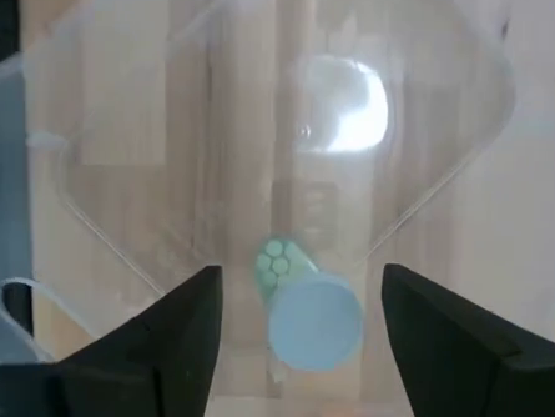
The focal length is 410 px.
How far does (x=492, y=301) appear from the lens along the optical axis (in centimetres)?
19.2

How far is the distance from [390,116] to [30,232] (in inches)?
6.15

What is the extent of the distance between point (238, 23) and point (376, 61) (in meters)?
0.058

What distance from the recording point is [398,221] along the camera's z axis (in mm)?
181

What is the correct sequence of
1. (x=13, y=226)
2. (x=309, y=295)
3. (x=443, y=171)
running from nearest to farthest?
(x=309, y=295) < (x=13, y=226) < (x=443, y=171)

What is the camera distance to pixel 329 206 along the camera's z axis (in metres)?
0.175

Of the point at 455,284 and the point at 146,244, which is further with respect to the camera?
the point at 455,284

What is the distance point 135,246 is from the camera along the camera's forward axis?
0.166 m

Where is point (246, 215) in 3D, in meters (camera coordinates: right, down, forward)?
(-0.013, 0.003, 0.171)

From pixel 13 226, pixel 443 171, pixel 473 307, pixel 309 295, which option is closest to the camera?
pixel 473 307

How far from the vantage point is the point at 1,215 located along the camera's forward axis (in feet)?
0.512

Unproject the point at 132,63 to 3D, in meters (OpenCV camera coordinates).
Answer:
(-0.057, -0.057, 0.156)

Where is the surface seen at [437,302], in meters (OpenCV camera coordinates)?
(0.031, 0.018, 0.080)

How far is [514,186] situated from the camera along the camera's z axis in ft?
0.609

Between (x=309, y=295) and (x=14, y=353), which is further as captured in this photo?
(x=14, y=353)

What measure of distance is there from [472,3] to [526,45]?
0.031 m

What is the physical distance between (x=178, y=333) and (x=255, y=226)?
103 mm

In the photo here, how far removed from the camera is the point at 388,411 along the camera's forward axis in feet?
0.615

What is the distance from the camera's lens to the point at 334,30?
165mm

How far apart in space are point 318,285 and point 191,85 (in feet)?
0.321

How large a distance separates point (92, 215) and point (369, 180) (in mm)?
116

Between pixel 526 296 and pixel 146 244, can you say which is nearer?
pixel 146 244

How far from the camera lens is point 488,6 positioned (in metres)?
0.173
